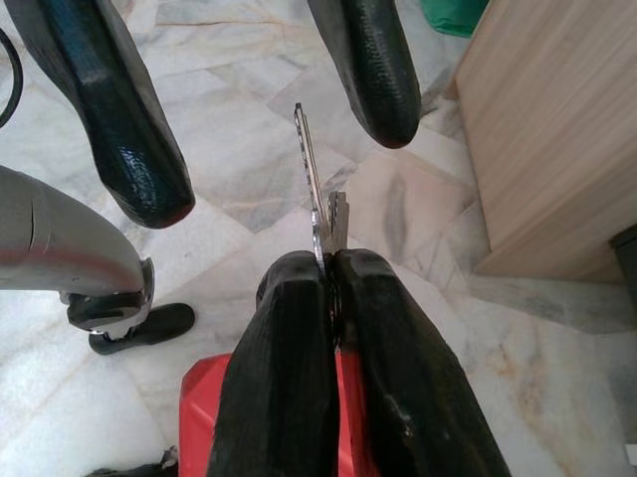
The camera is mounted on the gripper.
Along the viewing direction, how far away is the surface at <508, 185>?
800mm

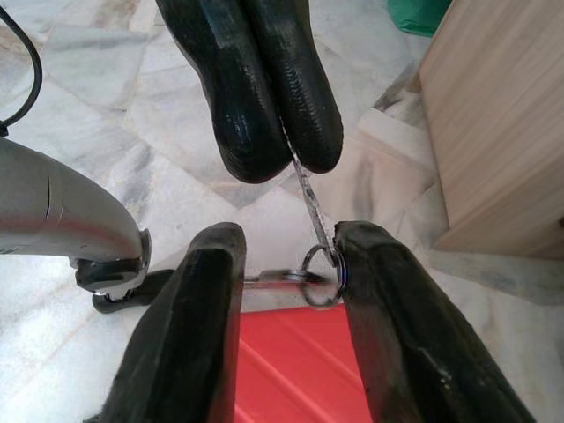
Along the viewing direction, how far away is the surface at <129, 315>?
731mm

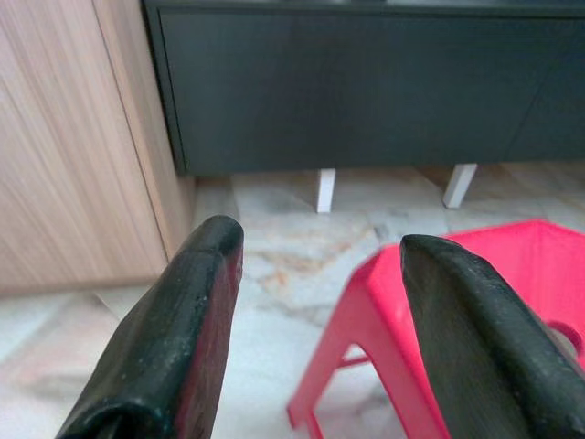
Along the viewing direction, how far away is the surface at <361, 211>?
1049mm

